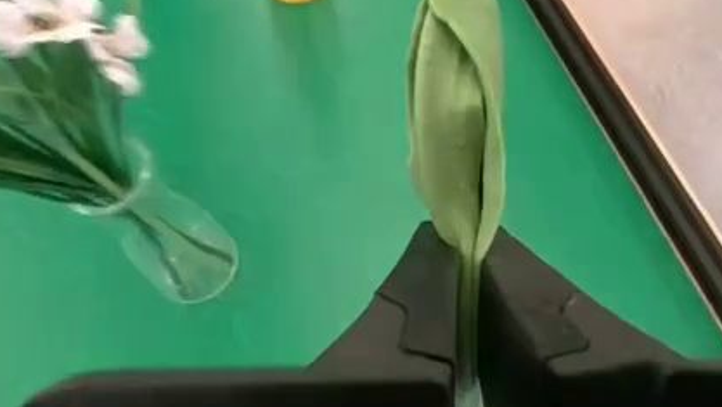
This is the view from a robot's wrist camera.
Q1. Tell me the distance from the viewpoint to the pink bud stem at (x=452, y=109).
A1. 0.090m.

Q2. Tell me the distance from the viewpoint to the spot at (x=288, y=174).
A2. 0.445m.

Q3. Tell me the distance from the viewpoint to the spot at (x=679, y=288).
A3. 0.383m.

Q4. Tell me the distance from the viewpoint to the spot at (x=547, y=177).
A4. 0.428m.

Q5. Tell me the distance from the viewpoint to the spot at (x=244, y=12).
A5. 0.526m.

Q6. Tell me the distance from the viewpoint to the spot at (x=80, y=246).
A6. 0.430m.

